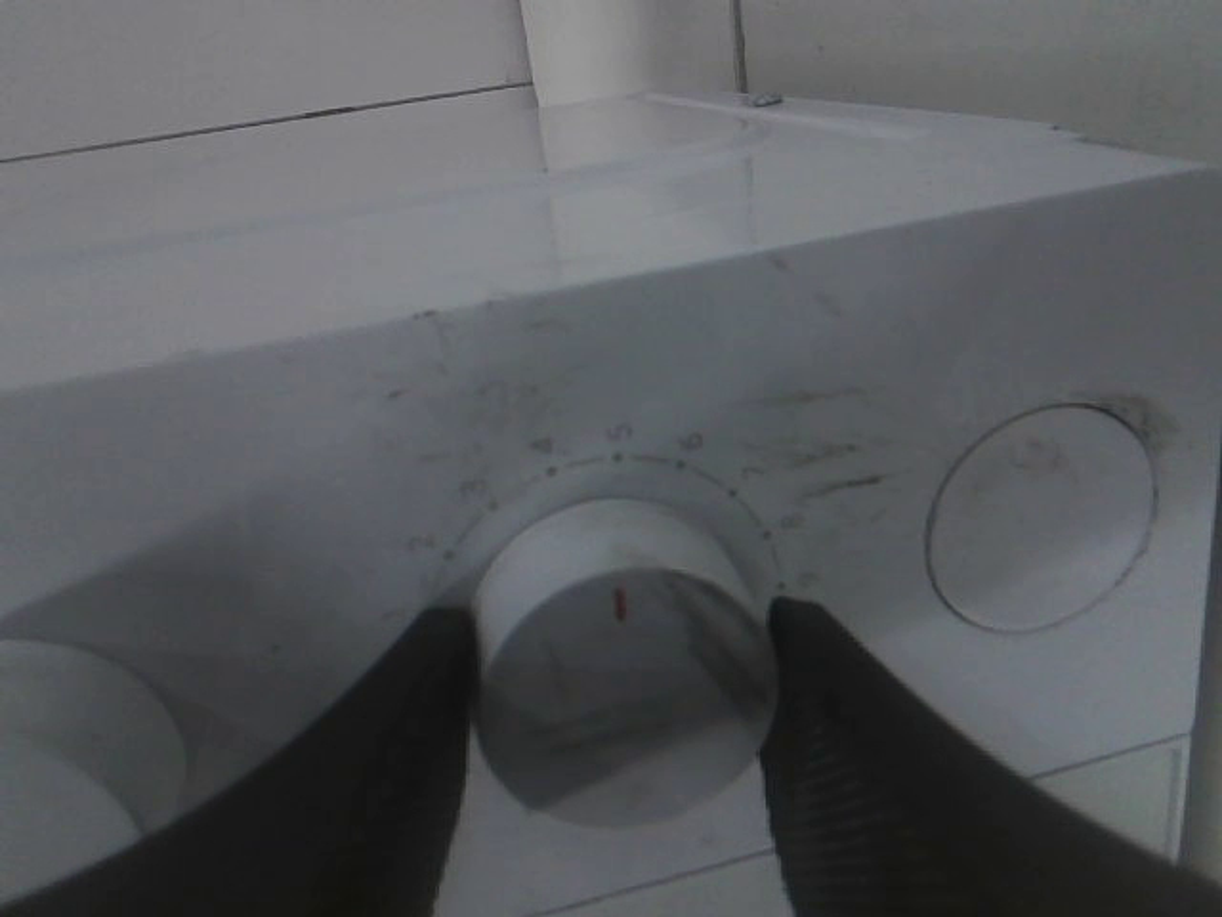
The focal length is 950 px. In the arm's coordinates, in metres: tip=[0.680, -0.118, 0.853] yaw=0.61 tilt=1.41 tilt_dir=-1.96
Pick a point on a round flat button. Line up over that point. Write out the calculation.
Round flat button: at (1041, 518)
Spot straight below the gripper: (612, 669)
Offset right in the image: about -0.011 m (as if seen from straight overhead; perspective puts the point's pixel right of the landing spot)
Offset up in the image: about 0.000 m
Image right, in the arm's axes = (cos(yaw), sin(yaw)) = (cos(0.61), sin(0.61)) = (0.820, 0.573)
Image up, in the arm's axes = (-sin(yaw), cos(yaw)) = (-0.573, 0.820)
Move = offset right * image right + offset up * image up = -0.011 * (0.820, 0.573) + 0.000 * (-0.573, 0.820) = (-0.009, -0.006) m
Goal = tip + move = (0.680, -0.118) + (-0.009, -0.006) = (0.671, -0.124) m
Distance to move = sqrt((-0.009)^2 + (-0.006)^2) = 0.011 m
Lined up to begin with (within 0.02 m)? 0.011 < 0.02, so yes
